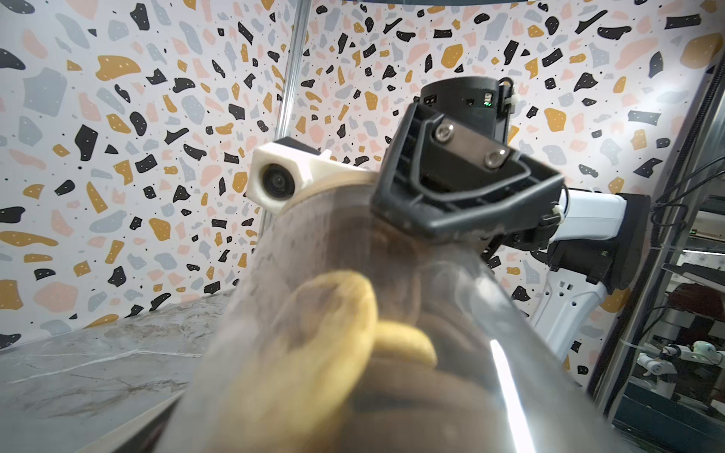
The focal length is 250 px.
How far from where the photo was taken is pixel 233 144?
0.731 meters

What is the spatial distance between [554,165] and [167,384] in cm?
91.1

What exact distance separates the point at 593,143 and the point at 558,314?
1.523ft

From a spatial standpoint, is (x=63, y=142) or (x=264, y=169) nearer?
(x=264, y=169)

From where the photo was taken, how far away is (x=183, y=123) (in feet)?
1.972

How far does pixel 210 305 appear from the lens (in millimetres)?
690

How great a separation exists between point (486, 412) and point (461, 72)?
835mm

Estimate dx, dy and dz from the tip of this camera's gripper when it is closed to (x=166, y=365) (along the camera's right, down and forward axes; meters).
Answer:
(-0.348, 0.170, 0.365)

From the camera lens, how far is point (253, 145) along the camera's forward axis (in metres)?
0.797

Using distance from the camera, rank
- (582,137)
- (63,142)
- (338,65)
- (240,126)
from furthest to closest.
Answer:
(338,65) > (240,126) > (582,137) > (63,142)

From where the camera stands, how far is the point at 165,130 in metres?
0.571

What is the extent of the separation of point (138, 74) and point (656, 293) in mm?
1112

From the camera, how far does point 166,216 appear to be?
24.16 inches

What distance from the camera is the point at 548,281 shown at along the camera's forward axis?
0.378 meters

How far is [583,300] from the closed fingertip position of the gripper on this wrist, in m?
0.402

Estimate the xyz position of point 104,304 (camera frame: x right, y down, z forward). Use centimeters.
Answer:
(-54.1, 13.6, 53.9)

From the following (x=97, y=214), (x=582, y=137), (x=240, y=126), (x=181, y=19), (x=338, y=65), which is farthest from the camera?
(x=338, y=65)

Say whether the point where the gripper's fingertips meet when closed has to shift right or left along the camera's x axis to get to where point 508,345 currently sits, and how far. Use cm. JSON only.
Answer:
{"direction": "right", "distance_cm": 3.0}

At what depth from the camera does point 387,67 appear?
0.762m

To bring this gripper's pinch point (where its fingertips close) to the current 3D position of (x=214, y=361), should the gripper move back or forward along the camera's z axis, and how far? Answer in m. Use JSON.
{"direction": "back", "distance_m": 0.032}

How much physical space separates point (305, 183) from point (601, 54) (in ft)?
2.694

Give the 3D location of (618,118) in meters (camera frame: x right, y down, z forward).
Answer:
(0.584, -0.248, 0.569)

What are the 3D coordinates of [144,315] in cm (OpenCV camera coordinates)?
(-49.7, 17.1, 58.8)

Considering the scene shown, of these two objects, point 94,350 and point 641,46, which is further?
point 641,46

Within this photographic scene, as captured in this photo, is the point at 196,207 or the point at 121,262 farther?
the point at 196,207

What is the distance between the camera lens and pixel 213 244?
0.750 meters

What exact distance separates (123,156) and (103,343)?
0.341m
